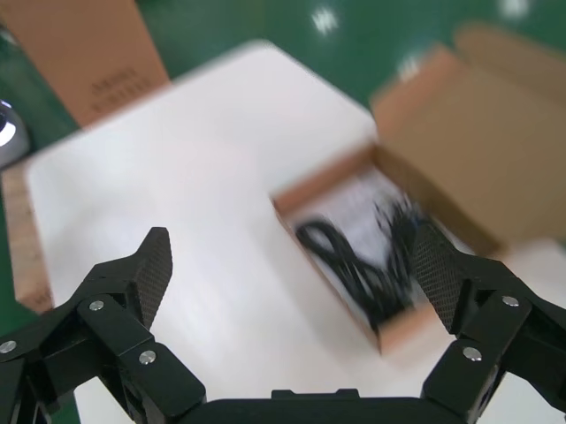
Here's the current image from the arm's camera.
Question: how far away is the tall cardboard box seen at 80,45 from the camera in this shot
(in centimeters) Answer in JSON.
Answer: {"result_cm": 137.0}

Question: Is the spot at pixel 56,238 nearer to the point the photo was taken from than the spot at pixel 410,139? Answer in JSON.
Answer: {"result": false}

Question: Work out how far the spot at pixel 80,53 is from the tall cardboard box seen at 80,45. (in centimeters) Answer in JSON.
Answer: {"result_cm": 3.0}

